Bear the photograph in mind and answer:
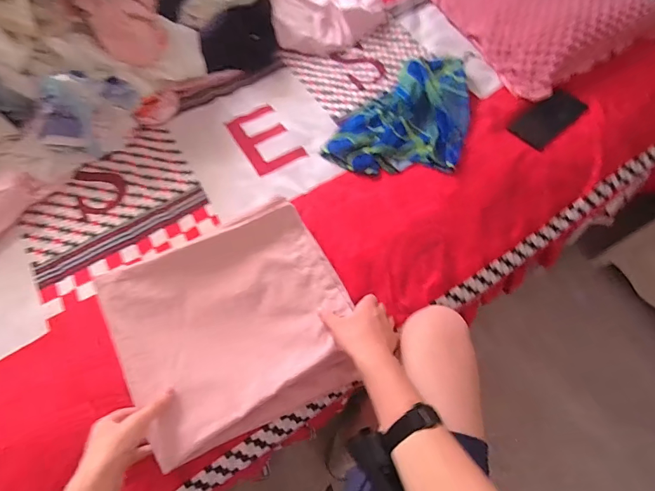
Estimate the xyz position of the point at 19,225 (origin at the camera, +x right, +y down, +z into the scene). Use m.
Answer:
(-0.527, -0.034, 0.663)

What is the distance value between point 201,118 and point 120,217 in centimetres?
25.9

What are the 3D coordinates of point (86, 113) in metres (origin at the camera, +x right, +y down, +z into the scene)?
(-0.431, -0.236, 0.693)

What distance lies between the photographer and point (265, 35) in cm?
85.1

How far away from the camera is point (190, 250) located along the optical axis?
60.9cm

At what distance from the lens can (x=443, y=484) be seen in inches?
14.53

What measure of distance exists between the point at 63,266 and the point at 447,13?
0.96 metres

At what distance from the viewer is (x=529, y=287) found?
1.06 m

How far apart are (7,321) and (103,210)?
22.2 cm

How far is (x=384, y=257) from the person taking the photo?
664 mm

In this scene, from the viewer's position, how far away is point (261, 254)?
2.068 ft

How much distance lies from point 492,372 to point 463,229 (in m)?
0.60

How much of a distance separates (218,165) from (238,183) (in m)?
0.06

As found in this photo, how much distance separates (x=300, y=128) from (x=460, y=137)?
31.3 centimetres

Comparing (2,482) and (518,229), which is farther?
(518,229)

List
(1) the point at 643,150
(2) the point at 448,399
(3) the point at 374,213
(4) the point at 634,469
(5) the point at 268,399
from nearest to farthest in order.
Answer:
(2) the point at 448,399 → (5) the point at 268,399 → (3) the point at 374,213 → (1) the point at 643,150 → (4) the point at 634,469

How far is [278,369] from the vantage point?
568 millimetres

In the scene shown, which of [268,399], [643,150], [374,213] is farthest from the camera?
[643,150]

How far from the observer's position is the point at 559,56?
79.9 cm

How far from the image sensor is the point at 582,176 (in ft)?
2.43

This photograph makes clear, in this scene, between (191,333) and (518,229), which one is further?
(518,229)

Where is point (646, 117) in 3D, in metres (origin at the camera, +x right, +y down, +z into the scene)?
(0.646, -0.259, 0.785)

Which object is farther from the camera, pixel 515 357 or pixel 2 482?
pixel 515 357
